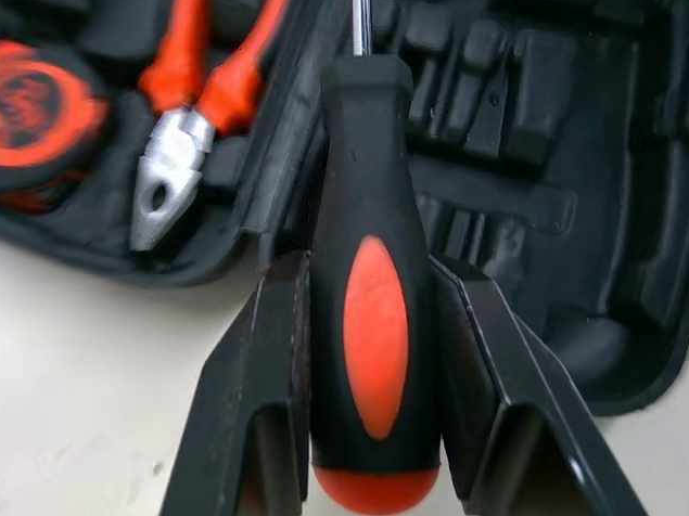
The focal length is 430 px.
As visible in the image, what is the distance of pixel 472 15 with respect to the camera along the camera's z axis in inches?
6.82

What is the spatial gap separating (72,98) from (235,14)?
0.230 ft

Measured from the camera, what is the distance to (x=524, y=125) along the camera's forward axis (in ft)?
0.524

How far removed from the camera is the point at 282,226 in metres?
0.145

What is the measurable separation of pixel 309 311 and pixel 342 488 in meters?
0.030

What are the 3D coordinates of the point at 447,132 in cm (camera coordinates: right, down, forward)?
(3.9, -4.8, 16.2)

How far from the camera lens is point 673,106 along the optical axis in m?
0.151

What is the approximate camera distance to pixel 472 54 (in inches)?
6.58

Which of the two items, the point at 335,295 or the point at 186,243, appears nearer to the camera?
the point at 335,295

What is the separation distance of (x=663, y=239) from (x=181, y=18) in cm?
19.3

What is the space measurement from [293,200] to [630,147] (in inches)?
5.19

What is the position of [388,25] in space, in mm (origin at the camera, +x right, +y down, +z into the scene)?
(18, -92, 167)

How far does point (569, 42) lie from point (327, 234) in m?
0.146

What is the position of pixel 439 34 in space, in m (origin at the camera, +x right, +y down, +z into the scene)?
(0.037, -0.088, 0.166)

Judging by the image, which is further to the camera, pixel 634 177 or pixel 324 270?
pixel 634 177

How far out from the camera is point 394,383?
69mm

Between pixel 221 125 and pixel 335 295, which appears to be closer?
pixel 335 295

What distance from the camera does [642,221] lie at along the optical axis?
15.2 cm

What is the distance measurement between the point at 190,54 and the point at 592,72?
16.0cm

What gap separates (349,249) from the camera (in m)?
0.077

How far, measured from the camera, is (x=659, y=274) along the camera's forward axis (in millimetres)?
142
